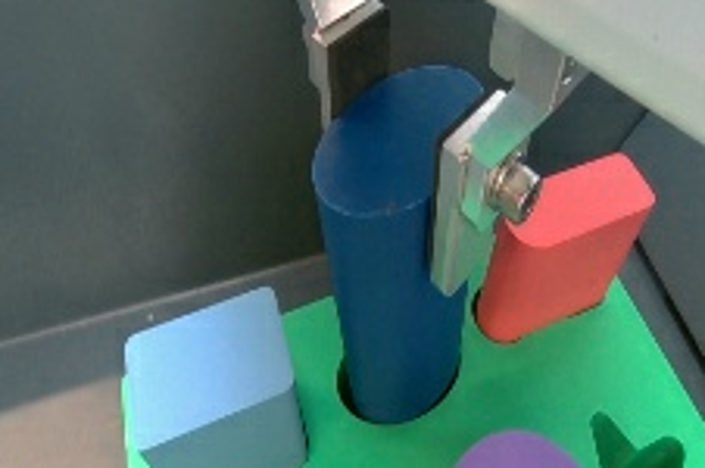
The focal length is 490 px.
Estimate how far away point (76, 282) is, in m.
0.264
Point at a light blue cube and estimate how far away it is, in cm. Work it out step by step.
Location: (213, 410)
Opposite edges: (133, 433), (292, 379)
Size in pixels = √((292 − 133)² + (433 − 379)²) = 168 px
Actual size ≈ 4.8 cm
Depth = focal length × actual size ÷ size in pixels = 490 × 4.8 ÷ 168 = 14.0 cm
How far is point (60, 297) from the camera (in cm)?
26.6
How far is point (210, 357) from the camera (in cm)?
15.5
